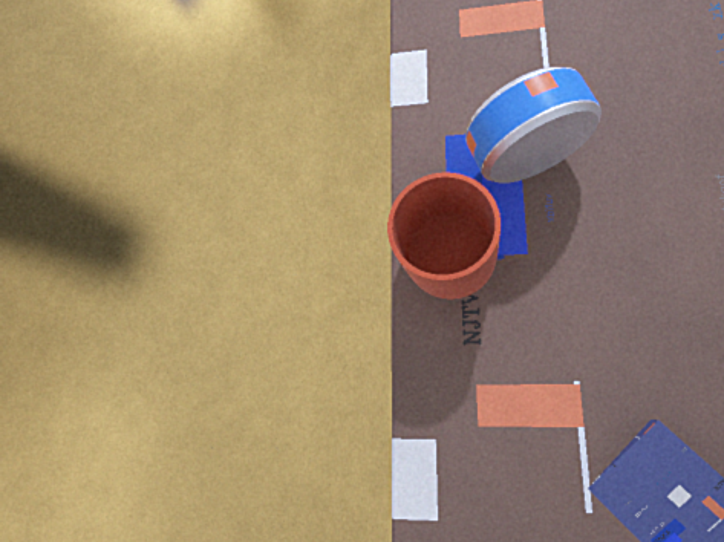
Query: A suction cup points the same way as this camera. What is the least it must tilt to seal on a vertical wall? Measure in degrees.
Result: 71 degrees.
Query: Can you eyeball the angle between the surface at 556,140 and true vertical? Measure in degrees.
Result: 0 degrees.
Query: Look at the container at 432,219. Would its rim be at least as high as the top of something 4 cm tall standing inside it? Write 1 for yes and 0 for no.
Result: 1
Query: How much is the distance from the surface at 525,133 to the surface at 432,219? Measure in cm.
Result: 10 cm.
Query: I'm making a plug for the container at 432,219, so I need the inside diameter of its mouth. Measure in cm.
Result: 6 cm.
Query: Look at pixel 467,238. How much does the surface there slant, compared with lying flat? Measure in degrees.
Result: 0 degrees.
